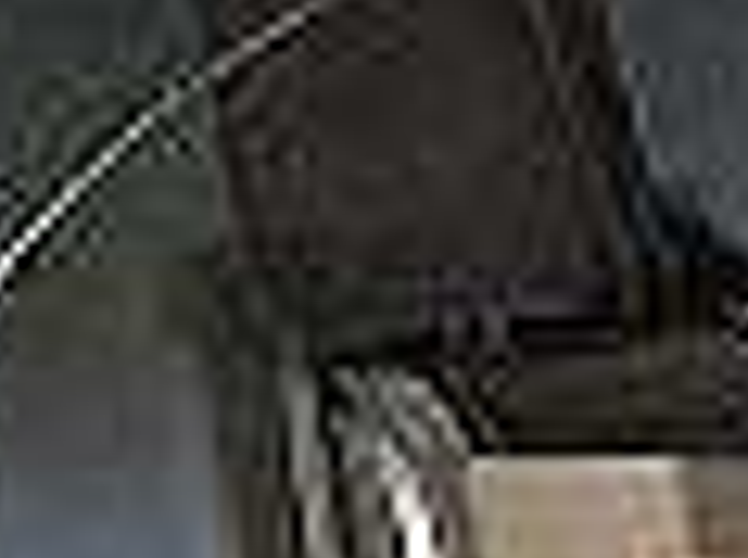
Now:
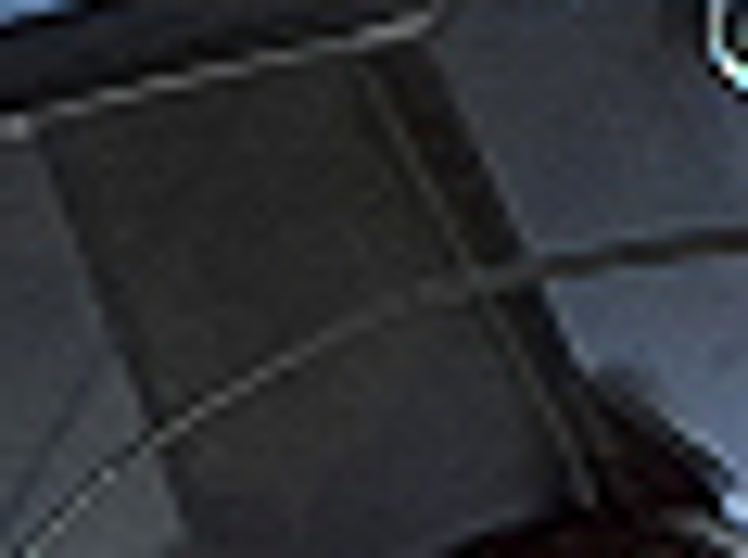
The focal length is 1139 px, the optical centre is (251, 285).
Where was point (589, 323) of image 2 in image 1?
[668, 133]
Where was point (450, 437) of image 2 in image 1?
[510, 220]
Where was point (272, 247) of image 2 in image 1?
[368, 12]
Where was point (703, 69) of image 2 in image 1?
out of view
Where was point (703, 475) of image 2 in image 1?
out of view
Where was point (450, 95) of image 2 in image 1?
out of view
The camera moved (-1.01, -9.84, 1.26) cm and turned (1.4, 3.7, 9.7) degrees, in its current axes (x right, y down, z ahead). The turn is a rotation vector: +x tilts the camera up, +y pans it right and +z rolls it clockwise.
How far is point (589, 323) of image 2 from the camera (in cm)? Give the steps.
In image 1: (668, 133)
Lens distortion: small
With the camera's turn undone = (668, 133) rotated by (-1.4, -3.7, -9.7) degrees = (557, 104)
Parallax in y = 104 - 323 = -219 px
Pixels from centre = 104 - 285 = -181 px
Depth = (focal length * move down - pixels from centre * move ahead) / parallax = (1139 * (-9.84) - (-181) * 1.26) / (-219) = (-11207.76 - (-228.06)) / (-219) = -10979.7 / (-219) = 50.1 cm
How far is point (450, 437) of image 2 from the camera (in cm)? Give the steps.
In image 1: (510, 220)
Lens distortion: small
With the camera's turn undone = (510, 220) rotated by (-1.4, -3.7, -9.7) degrees = (422, 212)
Parallax in y = 212 - 437 = -225 px
Pixels from centre = 212 - 285 = -73 px
Depth = (focal length * move down - pixels from centre * move ahead) / parallax = (1139 * (-9.84) - (-73) * 1.26) / (-225) = (-11207.76 - (-91.98)) / (-225) = -11115.78 / (-225) = 49.4 cm
